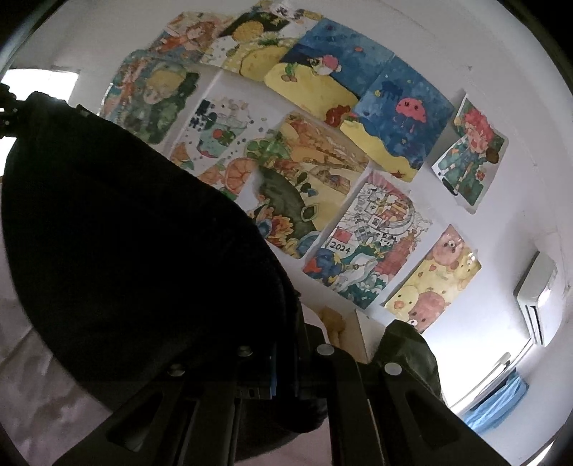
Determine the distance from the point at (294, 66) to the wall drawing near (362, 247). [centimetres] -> 56.7
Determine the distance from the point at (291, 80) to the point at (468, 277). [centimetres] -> 89.1
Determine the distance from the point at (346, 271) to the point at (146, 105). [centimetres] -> 88.7
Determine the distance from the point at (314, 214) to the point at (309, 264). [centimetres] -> 15.0
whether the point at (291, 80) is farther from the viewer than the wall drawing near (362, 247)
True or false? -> False
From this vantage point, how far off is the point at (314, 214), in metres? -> 0.610
